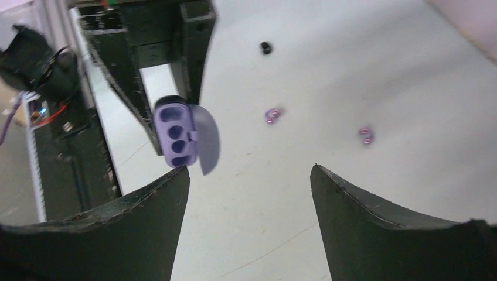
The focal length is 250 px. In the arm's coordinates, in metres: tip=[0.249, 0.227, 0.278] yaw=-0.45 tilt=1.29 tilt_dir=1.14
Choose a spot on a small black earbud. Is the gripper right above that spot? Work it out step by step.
Small black earbud: at (266, 47)
Where the gripper would land: (258, 220)
Offset right in the picture ≈ 0.018 m
Offset up in the picture ≈ 0.328 m
Picture right, in the arm's axes = (cos(yaw), sin(yaw)) = (cos(-0.45), sin(-0.45)) = (0.900, -0.435)
Picture up, in the arm's axes = (-sin(yaw), cos(yaw)) = (0.435, 0.900)
Move = offset right × picture right + offset up × picture up = 0.018 × (0.900, -0.435) + 0.328 × (0.435, 0.900) = (0.159, 0.287) m
New position = tip + move = (0.249, 0.227) + (0.159, 0.287) = (0.408, 0.514) m
Distance to move = √(0.159² + 0.287²) = 0.328 m
Lined up (within 0.02 m)? 0.328 ≥ 0.02, so no
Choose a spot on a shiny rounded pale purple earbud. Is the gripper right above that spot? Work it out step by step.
Shiny rounded pale purple earbud: at (272, 115)
Where the gripper would land: (258, 220)
Offset right in the picture ≈ 0.025 m
Offset up in the picture ≈ 0.180 m
Picture right, in the arm's axes = (cos(yaw), sin(yaw)) = (cos(-0.45), sin(-0.45)) = (0.900, -0.435)
Picture up, in the arm's axes = (-sin(yaw), cos(yaw)) = (0.435, 0.900)
Move = offset right × picture right + offset up × picture up = 0.025 × (0.900, -0.435) + 0.180 × (0.435, 0.900) = (0.101, 0.151) m
New position = tip + move = (0.249, 0.227) + (0.101, 0.151) = (0.350, 0.378) m
Distance to move = √(0.101² + 0.151²) = 0.182 m
Lined up (within 0.02 m)? 0.182 ≥ 0.02, so no
